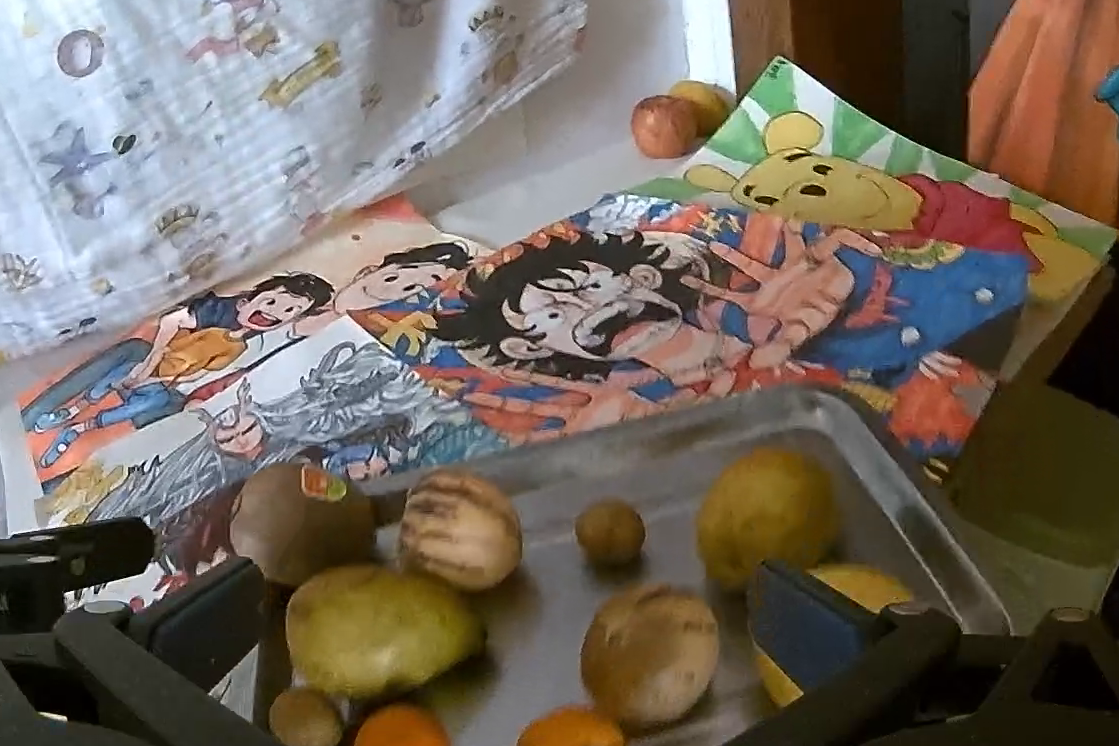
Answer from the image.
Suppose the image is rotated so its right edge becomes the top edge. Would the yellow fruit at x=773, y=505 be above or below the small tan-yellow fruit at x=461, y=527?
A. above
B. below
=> A
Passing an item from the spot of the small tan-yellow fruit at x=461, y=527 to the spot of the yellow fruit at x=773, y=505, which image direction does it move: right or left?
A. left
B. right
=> B
